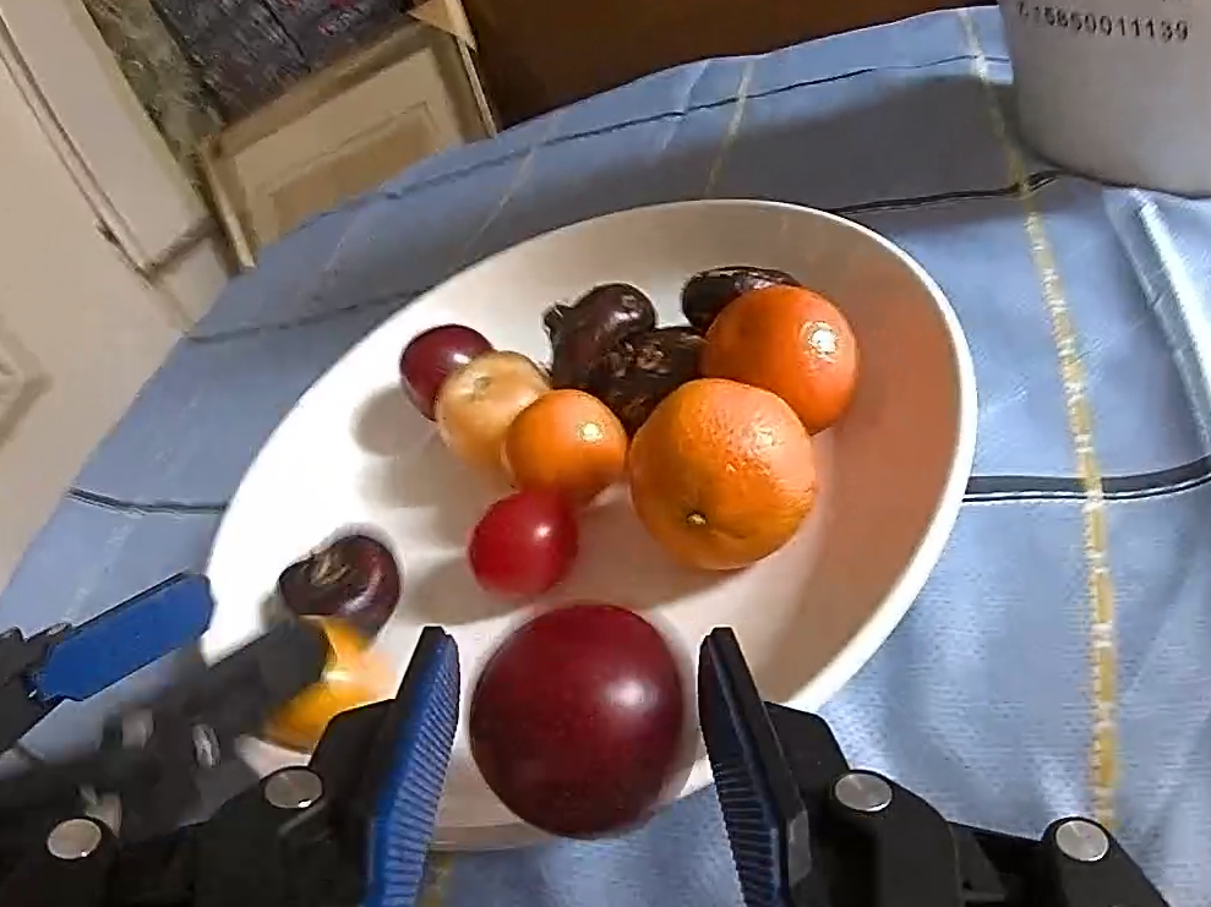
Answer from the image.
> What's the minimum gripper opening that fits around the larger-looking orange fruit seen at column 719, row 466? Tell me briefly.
About 4.5cm across.
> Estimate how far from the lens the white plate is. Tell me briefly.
Roughly 30.5cm from the viewpoint.
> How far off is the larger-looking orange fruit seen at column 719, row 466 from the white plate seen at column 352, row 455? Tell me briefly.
Best guess: 18.5cm.
